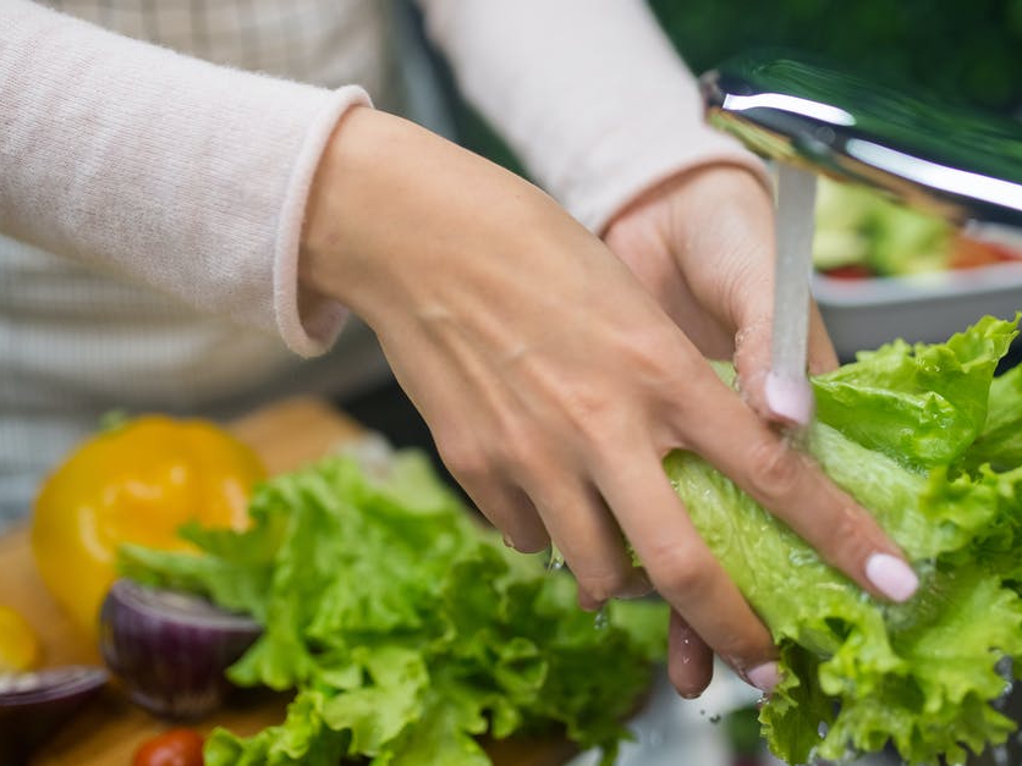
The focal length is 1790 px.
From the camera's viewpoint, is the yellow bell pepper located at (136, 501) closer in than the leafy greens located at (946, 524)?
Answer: No
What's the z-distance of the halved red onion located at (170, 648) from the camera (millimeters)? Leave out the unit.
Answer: 688
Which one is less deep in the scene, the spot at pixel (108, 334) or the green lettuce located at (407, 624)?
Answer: green lettuce located at (407, 624)
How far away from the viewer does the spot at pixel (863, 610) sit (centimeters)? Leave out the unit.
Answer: 56.2
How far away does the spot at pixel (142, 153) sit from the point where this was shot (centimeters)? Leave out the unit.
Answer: 54.9
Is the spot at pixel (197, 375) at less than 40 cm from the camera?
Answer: No
